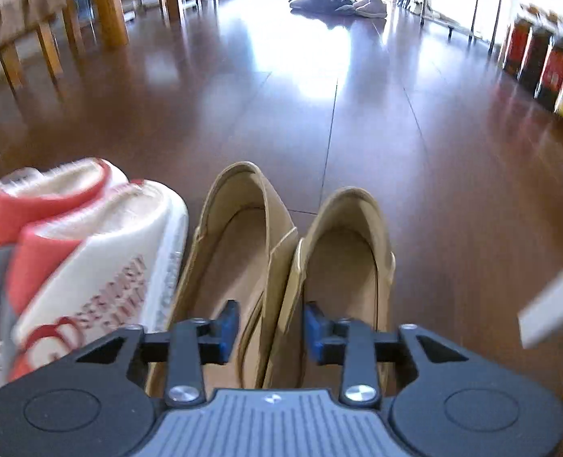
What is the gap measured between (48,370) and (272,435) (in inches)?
2.32

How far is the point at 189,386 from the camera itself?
59 mm

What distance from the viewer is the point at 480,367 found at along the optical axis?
60mm

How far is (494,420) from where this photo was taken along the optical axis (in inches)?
1.61

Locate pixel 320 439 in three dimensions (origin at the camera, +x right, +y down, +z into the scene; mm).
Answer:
(7, 39, 46)

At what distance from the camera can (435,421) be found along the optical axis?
4.5 cm

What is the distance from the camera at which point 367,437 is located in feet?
0.149

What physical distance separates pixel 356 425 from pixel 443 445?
0.019 m

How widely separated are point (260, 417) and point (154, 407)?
0.073 feet

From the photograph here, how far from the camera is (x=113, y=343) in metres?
0.075

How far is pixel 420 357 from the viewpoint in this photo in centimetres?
6.9

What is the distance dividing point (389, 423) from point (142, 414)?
0.050m

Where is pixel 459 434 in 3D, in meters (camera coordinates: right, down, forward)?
(0.035, 0.039, 0.040)

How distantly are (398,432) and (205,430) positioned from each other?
0.037 metres

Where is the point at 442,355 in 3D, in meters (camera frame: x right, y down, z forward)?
(0.046, 0.035, 0.071)

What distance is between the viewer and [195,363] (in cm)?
6.9

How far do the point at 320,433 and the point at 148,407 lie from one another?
0.035m

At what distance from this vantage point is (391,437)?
0.044m
